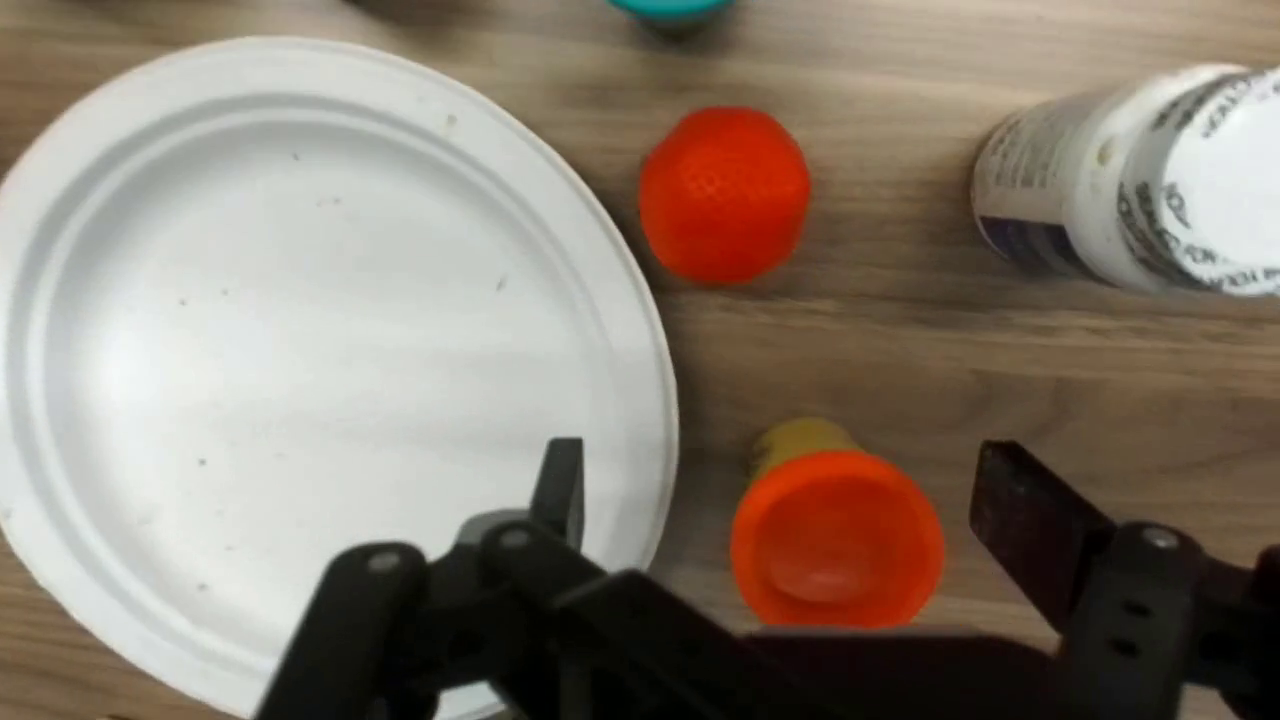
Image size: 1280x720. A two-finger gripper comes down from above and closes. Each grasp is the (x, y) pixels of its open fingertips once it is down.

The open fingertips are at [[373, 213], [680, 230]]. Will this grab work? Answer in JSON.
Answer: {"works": false, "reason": "finger_hits_object"}

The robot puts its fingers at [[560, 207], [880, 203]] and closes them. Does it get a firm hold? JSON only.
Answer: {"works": true}

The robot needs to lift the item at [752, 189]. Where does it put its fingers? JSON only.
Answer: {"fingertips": [[686, 313], [753, 68]]}

